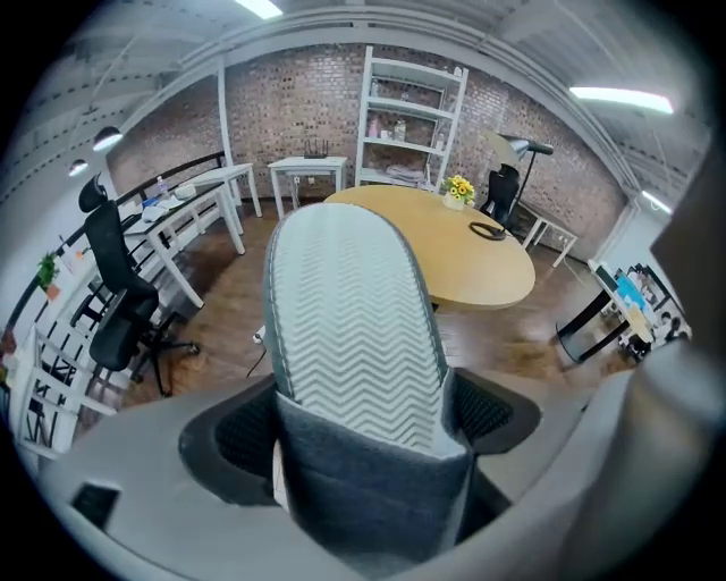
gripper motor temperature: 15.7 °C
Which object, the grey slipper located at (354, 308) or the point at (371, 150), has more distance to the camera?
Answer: the point at (371, 150)
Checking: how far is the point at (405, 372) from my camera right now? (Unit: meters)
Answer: 0.07 m
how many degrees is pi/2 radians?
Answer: 90 degrees
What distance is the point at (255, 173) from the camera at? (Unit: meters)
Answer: 2.28 m
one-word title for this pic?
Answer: Office
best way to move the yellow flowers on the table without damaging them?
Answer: Lift by the pot, keep upright
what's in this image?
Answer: A wrist-camera view of an office with a brick wall, desks, a white shelf unit and a wooden table, with a zigzag-patterned sole up close in front.
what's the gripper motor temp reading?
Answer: 15.7 °C
